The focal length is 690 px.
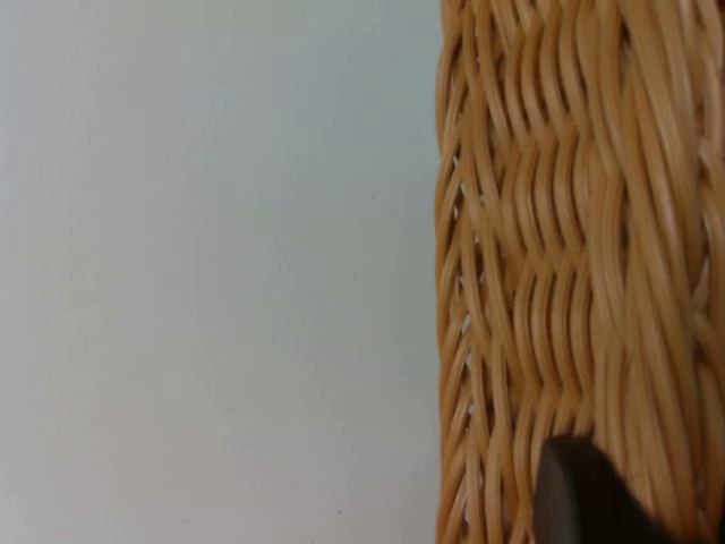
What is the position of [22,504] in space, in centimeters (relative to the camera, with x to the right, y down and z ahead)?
(-10.0, 6.4, 20.3)

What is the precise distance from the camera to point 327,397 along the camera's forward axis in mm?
256

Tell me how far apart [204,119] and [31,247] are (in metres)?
0.079

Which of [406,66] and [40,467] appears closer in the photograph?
[40,467]

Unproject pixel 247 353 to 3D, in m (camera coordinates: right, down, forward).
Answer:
(-0.042, 0.024, 0.247)

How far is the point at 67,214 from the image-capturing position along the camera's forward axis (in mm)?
230

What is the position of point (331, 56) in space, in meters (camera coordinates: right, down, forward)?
(-0.015, -0.097, 0.296)

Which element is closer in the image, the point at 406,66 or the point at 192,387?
the point at 192,387

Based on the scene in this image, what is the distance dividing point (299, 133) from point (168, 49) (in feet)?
0.188

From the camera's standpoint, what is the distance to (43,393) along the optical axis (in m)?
0.213

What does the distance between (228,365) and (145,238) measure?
0.171ft

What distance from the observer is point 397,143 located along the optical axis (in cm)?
30.1

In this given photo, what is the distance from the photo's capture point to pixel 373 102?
30.0cm

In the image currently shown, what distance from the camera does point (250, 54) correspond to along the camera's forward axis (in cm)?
27.9

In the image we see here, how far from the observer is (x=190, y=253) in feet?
0.809

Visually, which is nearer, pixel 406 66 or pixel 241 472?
pixel 241 472

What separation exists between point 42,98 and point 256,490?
15.1 cm

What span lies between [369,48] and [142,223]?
0.132 m

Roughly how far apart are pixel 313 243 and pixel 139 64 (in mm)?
90

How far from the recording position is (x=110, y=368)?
22.4 cm

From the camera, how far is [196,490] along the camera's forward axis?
22.7 cm
